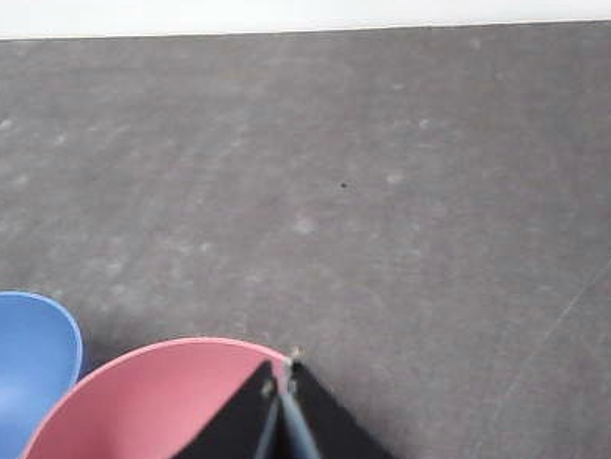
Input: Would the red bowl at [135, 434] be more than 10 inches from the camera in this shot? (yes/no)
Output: yes
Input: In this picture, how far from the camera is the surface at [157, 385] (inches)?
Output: about 14.0 inches
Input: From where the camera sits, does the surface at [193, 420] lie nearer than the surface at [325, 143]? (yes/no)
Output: yes
